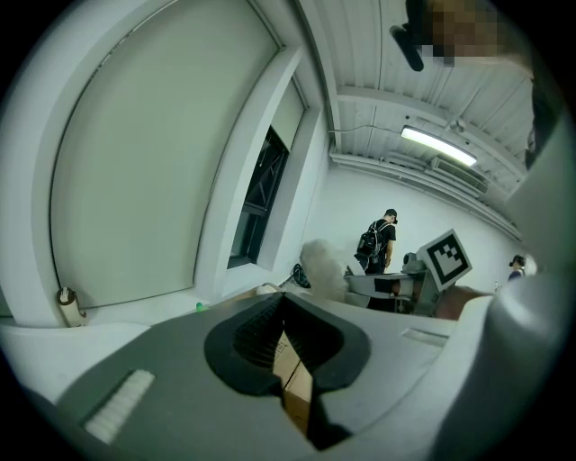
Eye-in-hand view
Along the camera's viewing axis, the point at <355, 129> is 6 feet out.
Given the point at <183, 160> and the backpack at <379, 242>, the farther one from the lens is the backpack at <379, 242>.
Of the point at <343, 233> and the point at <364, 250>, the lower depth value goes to the point at <364, 250>.
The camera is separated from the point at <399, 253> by 7 feet.
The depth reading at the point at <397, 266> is 7 feet.
